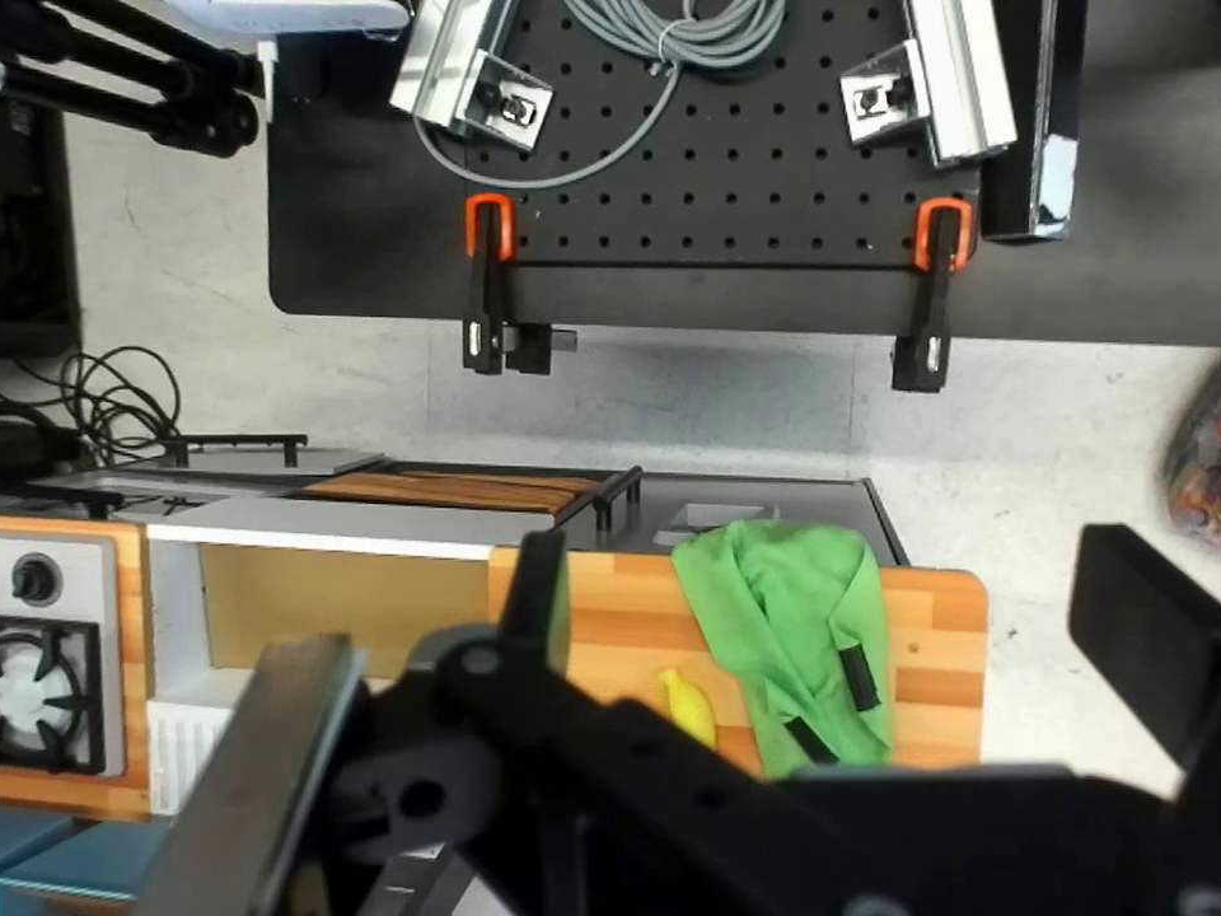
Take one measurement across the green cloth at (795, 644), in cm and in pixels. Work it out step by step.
Physical span: about 13.3 cm
Endpoints: (713, 655), (886, 632)
Span in pixels = sqrt((886 - 713)^2 + (655 - 632)^2) = 175 px
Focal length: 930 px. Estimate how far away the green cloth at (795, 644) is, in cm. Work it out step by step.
Depth = focal length * physical span / span in pixels = 930 * 13.3 / 175 = 70.7 cm
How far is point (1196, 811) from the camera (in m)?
0.080
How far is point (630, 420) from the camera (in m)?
1.300
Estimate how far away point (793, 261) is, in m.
0.546
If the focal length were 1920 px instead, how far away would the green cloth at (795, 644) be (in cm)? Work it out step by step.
Depth = focal length * physical span / span in pixels = 1920 * 13.3 / 175 = 145.9 cm
